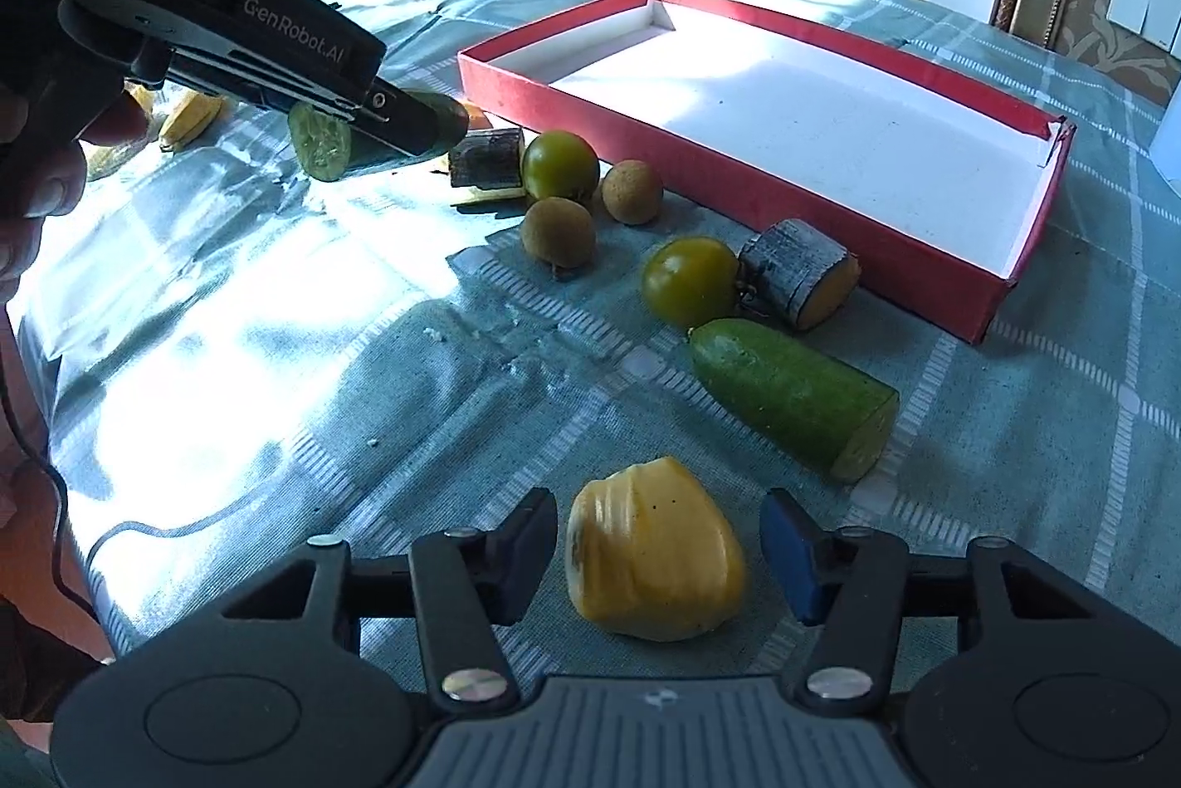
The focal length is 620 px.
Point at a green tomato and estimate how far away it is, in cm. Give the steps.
Pixel: (688, 283)
Edges: (641, 283), (737, 283)
Size in the image = 737 - 641 = 96 px
True size ≈ 3.4 cm
Depth = focal length · true size / size in the image = 620 · 3.4 / 96 = 22.0 cm
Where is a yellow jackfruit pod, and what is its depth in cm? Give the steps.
Pixel: (656, 569)
Edges: (566, 582), (732, 529)
Size in the image = √((732 - 566)² + (582 - 529)²) = 174 px
True size ≈ 4.3 cm
Depth = focal length · true size / size in the image = 620 · 4.3 / 174 = 15.3 cm
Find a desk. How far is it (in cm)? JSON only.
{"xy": [1161, 466], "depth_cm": 18.9}
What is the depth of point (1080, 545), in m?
0.170
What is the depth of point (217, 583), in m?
0.152
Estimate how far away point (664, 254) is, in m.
0.217
